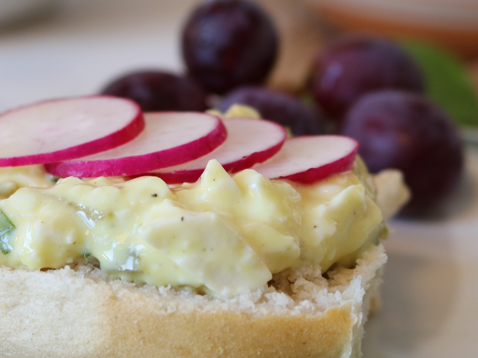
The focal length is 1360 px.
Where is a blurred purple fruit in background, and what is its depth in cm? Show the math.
Location: (409, 144)
Endpoints: (363, 95), (451, 192)
Apparent size = √((451 - 363)² + (192 - 95)²) = 131 px
Real size ≈ 3.3 cm
Depth = focal length · real size / apparent size = 1360 · 3.3 / 131 = 34.3 cm
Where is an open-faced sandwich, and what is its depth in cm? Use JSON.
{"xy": [159, 257], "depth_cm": 24.4}
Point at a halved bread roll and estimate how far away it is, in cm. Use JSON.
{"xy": [151, 331], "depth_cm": 24.7}
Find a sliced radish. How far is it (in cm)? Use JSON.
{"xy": [51, 131], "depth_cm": 27.5}
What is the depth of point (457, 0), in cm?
43.2
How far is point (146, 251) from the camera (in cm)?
24.5
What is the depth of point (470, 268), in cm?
31.5
